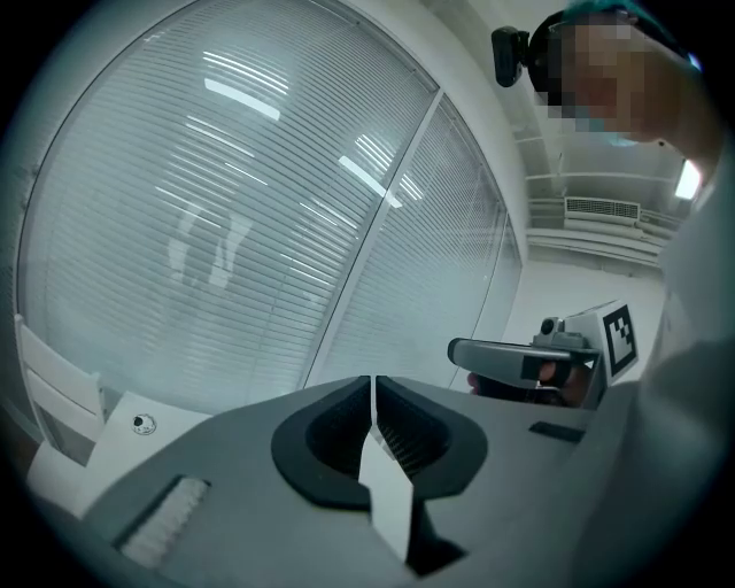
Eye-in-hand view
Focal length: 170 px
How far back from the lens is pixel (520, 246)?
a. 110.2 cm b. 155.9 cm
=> b. 155.9 cm
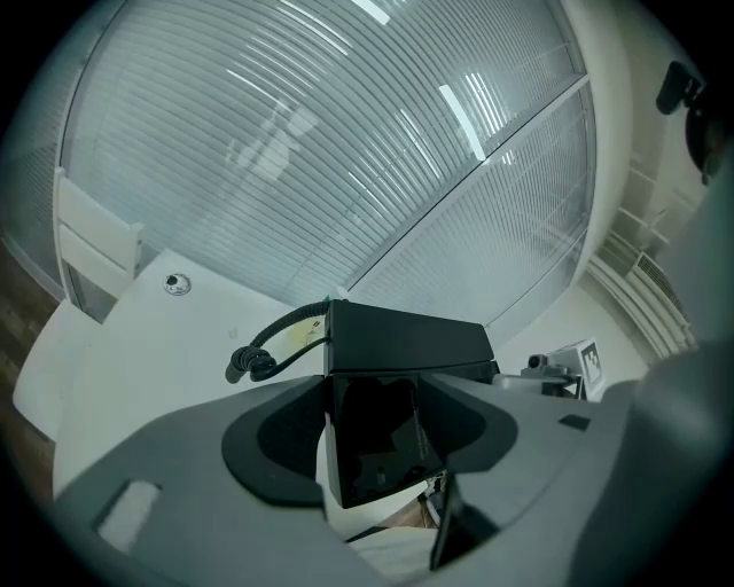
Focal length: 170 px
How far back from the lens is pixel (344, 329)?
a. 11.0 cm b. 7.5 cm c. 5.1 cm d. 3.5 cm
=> a. 11.0 cm
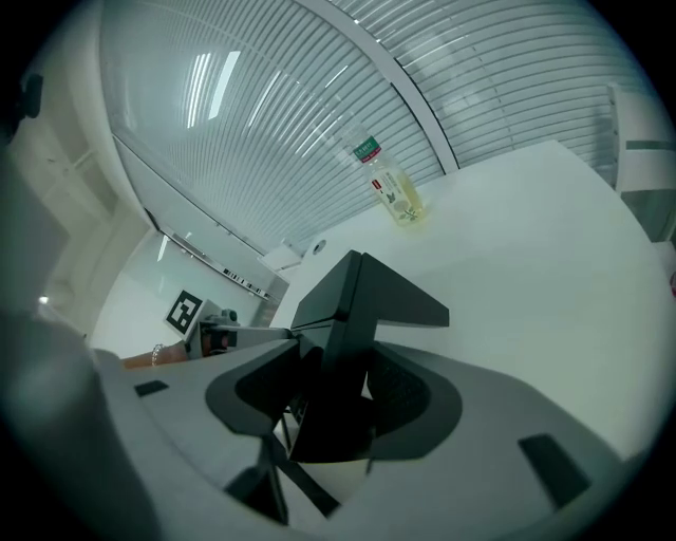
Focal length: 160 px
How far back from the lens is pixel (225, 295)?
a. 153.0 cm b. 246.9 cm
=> b. 246.9 cm
